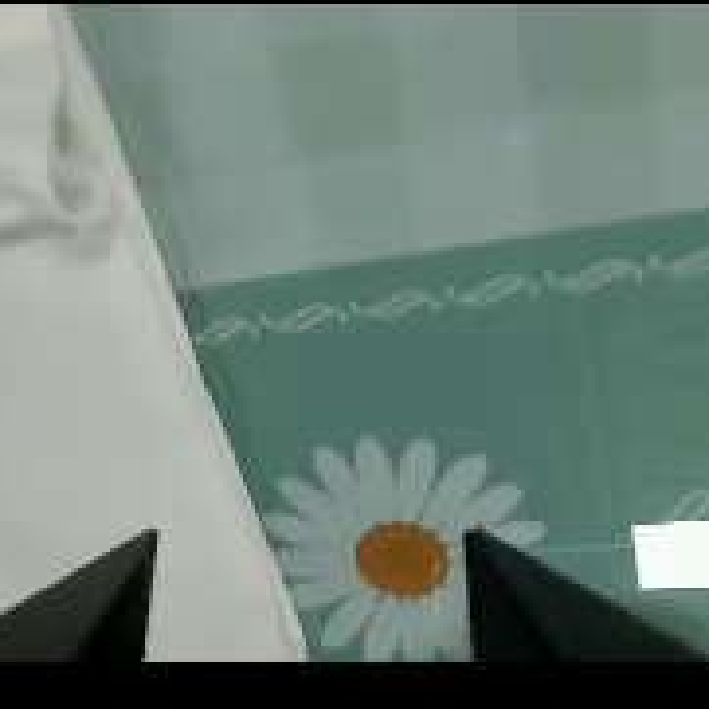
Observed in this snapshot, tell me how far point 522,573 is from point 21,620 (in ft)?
0.295

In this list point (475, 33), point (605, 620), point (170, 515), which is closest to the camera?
point (605, 620)

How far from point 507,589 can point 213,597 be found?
0.266m

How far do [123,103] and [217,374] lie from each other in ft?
0.362

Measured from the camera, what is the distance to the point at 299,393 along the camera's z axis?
36.3 cm

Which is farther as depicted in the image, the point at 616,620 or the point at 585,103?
the point at 585,103

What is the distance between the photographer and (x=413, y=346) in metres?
0.349

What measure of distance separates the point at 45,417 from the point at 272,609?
133 mm

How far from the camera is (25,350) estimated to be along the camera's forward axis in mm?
369

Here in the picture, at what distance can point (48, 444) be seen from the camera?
1.273ft

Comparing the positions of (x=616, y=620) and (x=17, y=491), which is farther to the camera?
(x=17, y=491)

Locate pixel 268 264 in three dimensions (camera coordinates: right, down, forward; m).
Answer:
(-0.033, -0.034, 0.342)

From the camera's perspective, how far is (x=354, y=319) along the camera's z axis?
34.7cm

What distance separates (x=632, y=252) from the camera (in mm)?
324

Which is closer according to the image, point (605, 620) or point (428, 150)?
point (605, 620)

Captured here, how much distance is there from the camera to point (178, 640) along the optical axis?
41.9 centimetres

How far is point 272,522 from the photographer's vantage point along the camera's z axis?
15.37 inches

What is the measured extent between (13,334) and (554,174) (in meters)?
0.223

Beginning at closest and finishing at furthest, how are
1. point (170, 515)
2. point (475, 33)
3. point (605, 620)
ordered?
point (605, 620), point (475, 33), point (170, 515)

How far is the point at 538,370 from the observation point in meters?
0.347

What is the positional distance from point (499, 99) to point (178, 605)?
0.860 feet

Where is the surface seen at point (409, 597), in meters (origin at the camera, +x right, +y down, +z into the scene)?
(0.024, 0.107, 0.396)

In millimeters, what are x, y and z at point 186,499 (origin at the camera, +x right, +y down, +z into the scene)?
(-74, 64, 389)
